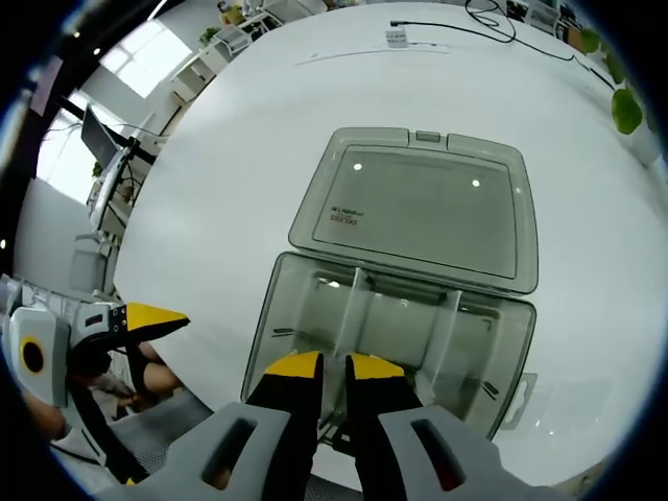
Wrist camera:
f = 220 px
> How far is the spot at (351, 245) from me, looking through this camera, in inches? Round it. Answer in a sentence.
In camera coordinates, the spot at (351, 245) has a depth of 6 in.
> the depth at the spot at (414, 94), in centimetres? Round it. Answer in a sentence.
Along the camera's viewing axis, the spot at (414, 94) is 20 cm out.
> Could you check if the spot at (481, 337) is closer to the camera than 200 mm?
Yes
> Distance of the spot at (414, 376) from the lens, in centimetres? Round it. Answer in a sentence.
The spot at (414, 376) lies at roughly 13 cm from the camera.
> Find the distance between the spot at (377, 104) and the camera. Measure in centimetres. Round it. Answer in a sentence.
The distance from the camera to the spot at (377, 104) is 21 cm.
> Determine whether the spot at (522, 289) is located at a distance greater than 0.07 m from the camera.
Yes
